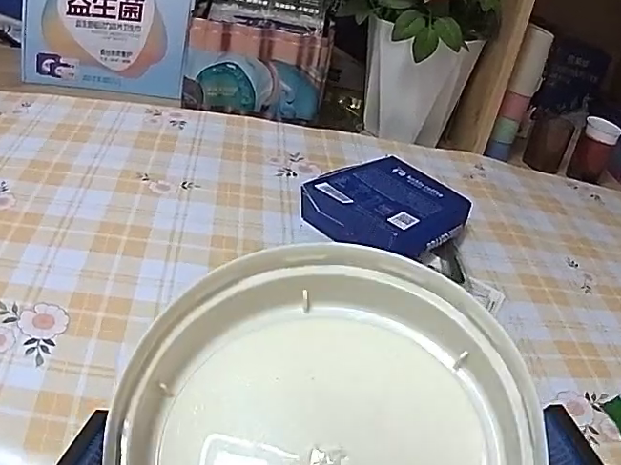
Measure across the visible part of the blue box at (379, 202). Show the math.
Physical size ≈ 16.9 cm
Opposite edges: (304, 185), (466, 222)
Size in the image = √((466 - 304)² + (222 - 185)²) = 166 px
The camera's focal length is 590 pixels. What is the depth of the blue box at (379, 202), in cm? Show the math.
Depth = focal length × physical size / size in the image = 590 × 16.9 / 166 = 60.1 cm
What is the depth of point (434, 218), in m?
0.578
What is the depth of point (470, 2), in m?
0.742
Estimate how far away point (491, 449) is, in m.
0.109
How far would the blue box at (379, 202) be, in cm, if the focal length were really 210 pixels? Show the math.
Depth = focal length × physical size / size in the image = 210 × 16.9 / 166 = 21.4 cm
